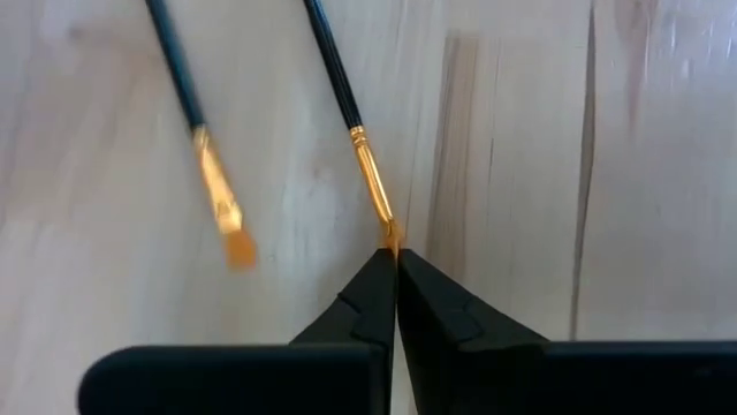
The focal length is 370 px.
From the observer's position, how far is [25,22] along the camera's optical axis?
118mm

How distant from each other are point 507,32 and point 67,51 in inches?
5.39

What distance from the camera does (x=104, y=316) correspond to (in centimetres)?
11.0

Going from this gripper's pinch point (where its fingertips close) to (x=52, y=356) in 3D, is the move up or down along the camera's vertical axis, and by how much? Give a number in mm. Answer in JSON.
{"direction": "down", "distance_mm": 26}

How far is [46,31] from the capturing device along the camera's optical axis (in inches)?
4.63

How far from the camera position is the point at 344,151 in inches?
4.39

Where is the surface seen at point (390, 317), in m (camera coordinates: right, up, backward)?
(0.004, -0.020, -0.068)

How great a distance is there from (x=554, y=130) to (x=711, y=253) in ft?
0.184

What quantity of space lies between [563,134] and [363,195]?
0.202 feet

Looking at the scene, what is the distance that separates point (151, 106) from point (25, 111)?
0.132 ft

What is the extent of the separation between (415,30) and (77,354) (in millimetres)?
140

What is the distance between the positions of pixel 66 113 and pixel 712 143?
195 millimetres

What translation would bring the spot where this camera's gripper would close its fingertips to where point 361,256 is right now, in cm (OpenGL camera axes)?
(-1.2, 0.4, 0.0)

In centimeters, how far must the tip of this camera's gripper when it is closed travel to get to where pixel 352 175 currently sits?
3.1

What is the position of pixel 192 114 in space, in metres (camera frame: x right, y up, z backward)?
(-0.052, 0.027, -0.112)

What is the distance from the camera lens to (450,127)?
0.111m

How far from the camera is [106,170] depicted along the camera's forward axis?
4.48 inches

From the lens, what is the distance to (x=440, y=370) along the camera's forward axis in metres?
0.067

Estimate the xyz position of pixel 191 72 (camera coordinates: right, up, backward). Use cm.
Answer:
(-5.4, 4.1, -11.5)

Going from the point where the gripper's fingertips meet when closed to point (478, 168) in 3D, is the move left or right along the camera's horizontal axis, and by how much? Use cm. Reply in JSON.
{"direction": "right", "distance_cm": 2.2}

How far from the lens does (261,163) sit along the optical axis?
0.112 metres

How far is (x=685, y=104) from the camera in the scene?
0.109 meters
